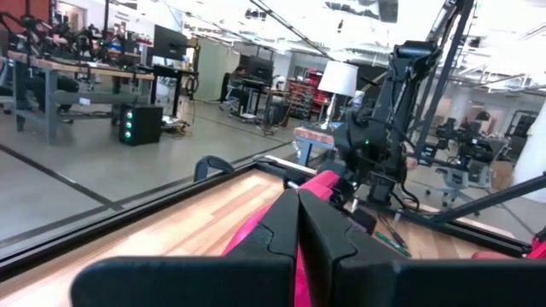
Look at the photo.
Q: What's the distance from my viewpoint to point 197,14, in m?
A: 5.07 metres
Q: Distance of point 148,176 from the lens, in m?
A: 2.70 metres
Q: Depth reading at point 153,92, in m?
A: 4.22 metres
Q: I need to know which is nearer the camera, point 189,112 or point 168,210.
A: point 168,210
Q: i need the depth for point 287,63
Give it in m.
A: 5.32 metres
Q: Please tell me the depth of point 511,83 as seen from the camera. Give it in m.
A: 4.42 metres
